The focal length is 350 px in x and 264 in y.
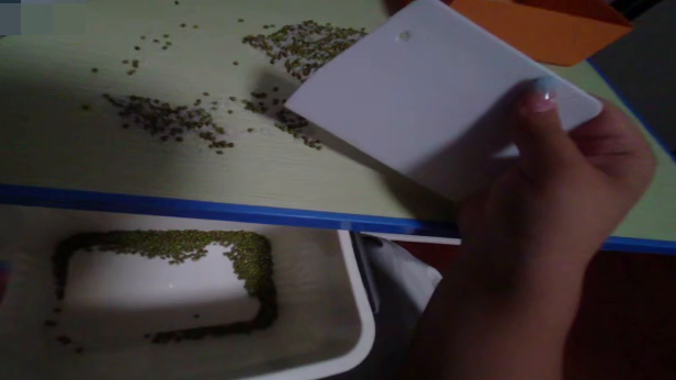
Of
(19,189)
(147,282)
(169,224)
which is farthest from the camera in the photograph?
(169,224)

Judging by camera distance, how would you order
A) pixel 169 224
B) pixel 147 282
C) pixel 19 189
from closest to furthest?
pixel 19 189
pixel 147 282
pixel 169 224

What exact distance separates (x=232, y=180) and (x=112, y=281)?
7.00 inches

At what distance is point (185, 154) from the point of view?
7.55 inches

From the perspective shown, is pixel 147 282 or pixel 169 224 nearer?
pixel 147 282

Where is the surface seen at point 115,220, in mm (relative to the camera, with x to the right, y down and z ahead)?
(-198, 37, 277)

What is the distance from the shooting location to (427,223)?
232 millimetres

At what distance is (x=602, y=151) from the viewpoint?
18.3 centimetres

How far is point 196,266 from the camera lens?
0.983 ft

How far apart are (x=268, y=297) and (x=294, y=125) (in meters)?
0.213

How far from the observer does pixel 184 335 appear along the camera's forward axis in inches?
10.61

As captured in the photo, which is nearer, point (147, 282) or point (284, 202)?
point (284, 202)

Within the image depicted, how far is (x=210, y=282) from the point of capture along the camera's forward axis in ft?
0.980

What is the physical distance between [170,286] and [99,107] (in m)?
0.203

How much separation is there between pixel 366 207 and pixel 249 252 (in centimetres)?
16.7

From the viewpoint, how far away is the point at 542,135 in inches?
6.90

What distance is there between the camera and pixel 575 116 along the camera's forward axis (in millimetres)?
183

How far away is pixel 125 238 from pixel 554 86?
0.318 m

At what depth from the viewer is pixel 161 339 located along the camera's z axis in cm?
25.8

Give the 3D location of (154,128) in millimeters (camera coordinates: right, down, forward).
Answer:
(-111, -50, 191)

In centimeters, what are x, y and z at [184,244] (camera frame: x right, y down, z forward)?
(-14.2, 6.8, 30.2)

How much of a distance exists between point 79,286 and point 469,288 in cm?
28.0
